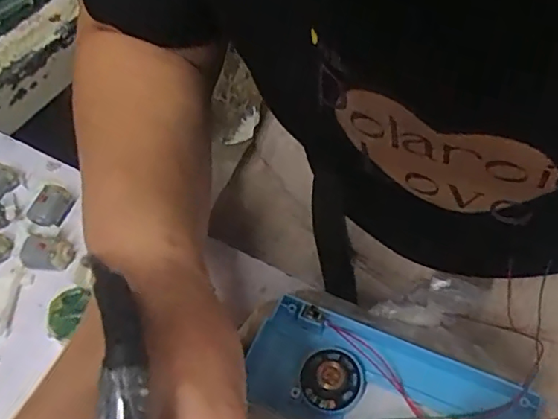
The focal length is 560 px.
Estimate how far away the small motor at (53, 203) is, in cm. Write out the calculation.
Endpoints: (64, 187), (38, 225)
Actual size ≈ 3.0 cm
Apparent size = sqrt((64 - 38)^2 + (225 - 187)^2) = 46 px
Distance = focal length * actual size / apparent size = 560 * 3.0 / 46 = 36.5 cm
